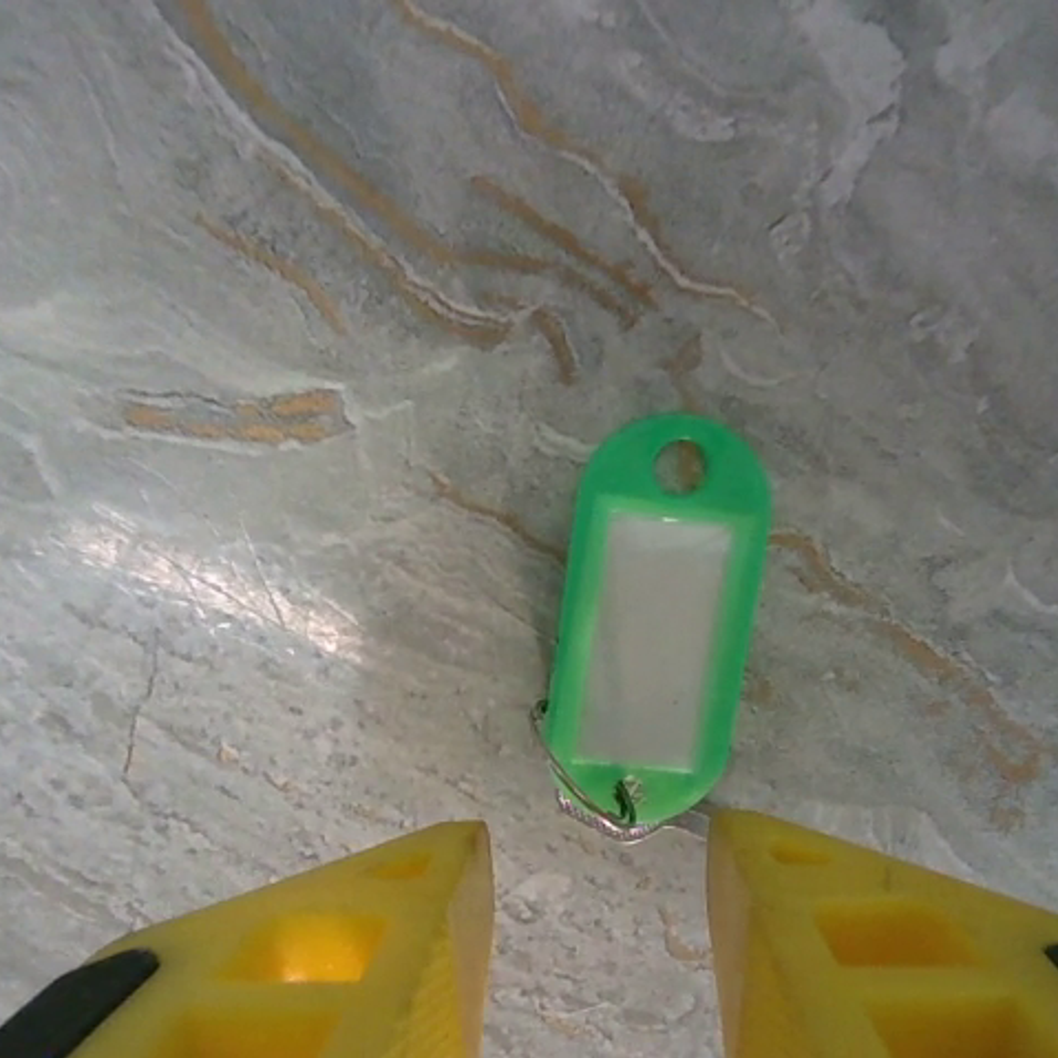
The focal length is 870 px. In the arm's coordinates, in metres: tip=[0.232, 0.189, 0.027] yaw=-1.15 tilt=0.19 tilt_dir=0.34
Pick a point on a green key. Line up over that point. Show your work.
Green key: at (657, 610)
Spot straight below the gripper: (600, 805)
Error right in the picture ~ 0.006 m
Error up in the picture ~ 0.024 m
Picture right, in the arm's axes = (cos(yaw), sin(yaw)) = (cos(-1.15), sin(-1.15)) = (0.408, -0.913)
Picture up, in the arm's axes = (-sin(yaw), cos(yaw)) = (0.913, 0.408)
Move = error right * picture right + error up * picture up = 0.006 * (0.408, -0.913) + 0.024 * (0.913, 0.408) = (0.024, 0.004) m
Target = tip + move = (0.232, 0.189) + (0.024, 0.004) = (0.256, 0.193) m
Distance to move = sqrt(0.024**2 + 0.004**2) = 0.024 m
Already lined up (within 0.02 m)? 0.024 >= 0.02, so no
